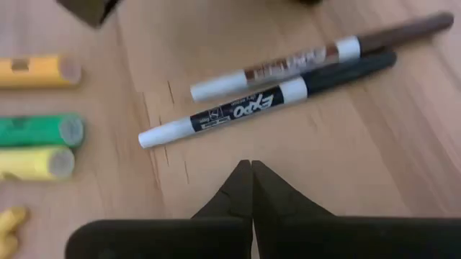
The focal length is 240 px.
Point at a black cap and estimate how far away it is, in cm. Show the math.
Pixel: (338, 74)
Endpoints: (306, 84), (396, 54)
Size in pixels = sqrt((396 - 306)^2 + (84 - 54)^2) = 95 px
True size ≈ 4.9 cm
Distance from the camera = focal length * true size / size in pixels = 240 * 4.9 / 95 = 12.4 cm
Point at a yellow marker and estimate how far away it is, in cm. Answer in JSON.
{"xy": [45, 71], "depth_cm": 13.2}
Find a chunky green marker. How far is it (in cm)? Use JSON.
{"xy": [55, 129], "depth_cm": 12.2}
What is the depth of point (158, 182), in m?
0.12
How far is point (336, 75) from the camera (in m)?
0.12
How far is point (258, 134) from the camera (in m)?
0.12
